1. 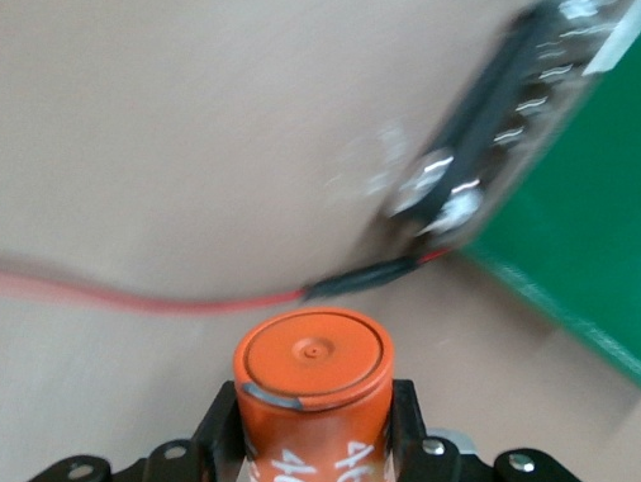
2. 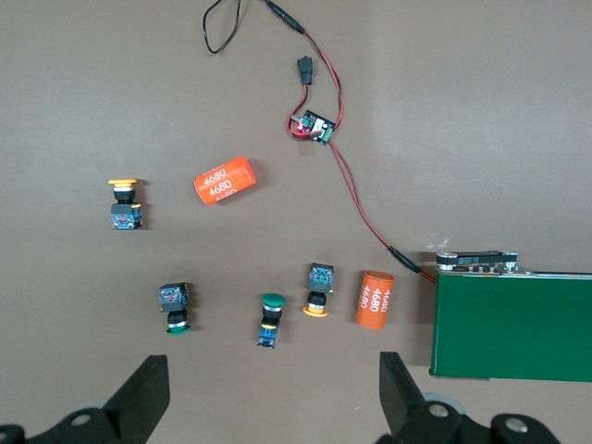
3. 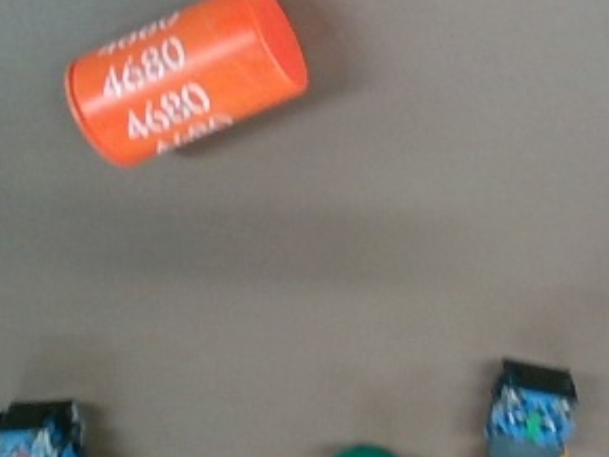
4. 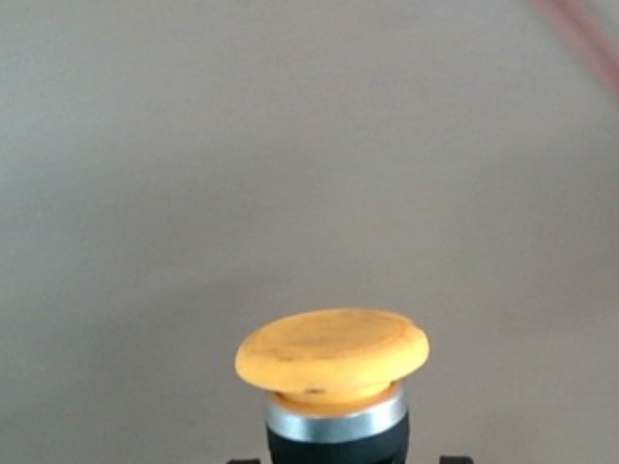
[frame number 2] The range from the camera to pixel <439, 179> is 21.4 in.
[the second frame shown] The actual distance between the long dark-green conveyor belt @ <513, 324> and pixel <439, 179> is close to 9.0 in.
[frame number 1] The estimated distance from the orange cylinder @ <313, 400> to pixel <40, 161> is 6.8 in.
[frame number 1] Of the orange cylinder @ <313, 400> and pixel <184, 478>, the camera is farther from the orange cylinder @ <313, 400>.
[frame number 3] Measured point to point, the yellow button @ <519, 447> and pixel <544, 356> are 1.7 in apart.
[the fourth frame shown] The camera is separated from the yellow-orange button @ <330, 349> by 5.8 in.
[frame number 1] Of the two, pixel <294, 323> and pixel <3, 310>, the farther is pixel <3, 310>.
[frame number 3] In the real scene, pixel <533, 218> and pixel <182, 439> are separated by 8.1 in, point to point.
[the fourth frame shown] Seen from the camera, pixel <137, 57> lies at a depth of 11.6 in.
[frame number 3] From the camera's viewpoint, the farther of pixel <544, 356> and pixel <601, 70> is pixel <544, 356>.
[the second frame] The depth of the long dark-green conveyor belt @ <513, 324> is 19.5 in.
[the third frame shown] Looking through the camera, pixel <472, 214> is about 13.9 in away.
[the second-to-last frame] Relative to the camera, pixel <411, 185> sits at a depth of 13.9 in.
